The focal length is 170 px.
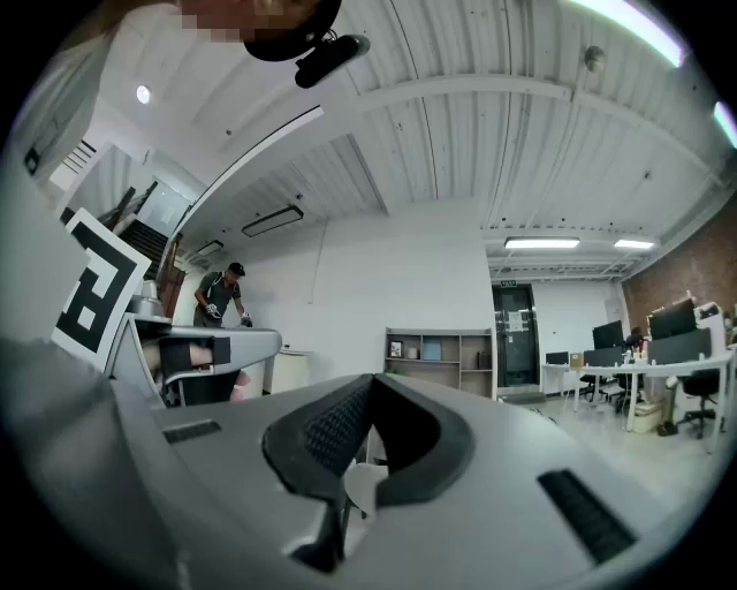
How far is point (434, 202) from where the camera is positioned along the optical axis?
1.889 m

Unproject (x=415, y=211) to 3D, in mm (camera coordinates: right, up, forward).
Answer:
(487, 950, 1938)

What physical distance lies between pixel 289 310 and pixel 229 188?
1.697 metres

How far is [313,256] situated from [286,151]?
132.9 centimetres

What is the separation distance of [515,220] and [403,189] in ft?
5.385

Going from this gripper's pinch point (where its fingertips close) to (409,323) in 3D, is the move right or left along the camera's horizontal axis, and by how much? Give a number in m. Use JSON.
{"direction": "right", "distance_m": 0.327}

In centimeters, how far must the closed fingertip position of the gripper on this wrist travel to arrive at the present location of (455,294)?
155.9

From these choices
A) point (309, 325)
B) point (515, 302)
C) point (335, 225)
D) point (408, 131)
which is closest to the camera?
point (408, 131)

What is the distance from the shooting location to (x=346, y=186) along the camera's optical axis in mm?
1866

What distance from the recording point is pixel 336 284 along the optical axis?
1.981 metres

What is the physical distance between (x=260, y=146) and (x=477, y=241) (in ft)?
7.674

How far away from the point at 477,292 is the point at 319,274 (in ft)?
5.833

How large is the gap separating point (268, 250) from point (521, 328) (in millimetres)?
5341

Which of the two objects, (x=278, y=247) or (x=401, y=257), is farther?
(x=278, y=247)

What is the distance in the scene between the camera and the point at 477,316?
1.354 metres

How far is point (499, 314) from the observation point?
3.348 metres

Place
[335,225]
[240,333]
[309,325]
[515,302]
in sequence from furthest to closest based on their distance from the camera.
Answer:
[515,302], [335,225], [309,325], [240,333]

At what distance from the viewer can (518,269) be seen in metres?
3.058

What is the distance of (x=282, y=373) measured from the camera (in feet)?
4.248

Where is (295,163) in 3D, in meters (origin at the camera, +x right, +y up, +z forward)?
(-0.868, 1.403, 1.550)

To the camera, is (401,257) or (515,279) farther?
(515,279)

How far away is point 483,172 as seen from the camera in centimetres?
142.6

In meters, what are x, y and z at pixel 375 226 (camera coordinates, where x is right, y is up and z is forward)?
(0.020, 0.795, 2.062)

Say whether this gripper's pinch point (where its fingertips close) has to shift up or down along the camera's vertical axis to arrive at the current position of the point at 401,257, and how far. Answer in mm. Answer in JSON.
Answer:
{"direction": "up", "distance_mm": 403}

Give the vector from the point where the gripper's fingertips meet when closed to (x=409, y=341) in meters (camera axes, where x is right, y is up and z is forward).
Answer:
(0.318, -0.401, 1.380)

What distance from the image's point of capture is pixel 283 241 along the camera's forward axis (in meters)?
2.693

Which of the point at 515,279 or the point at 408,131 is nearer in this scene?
the point at 408,131
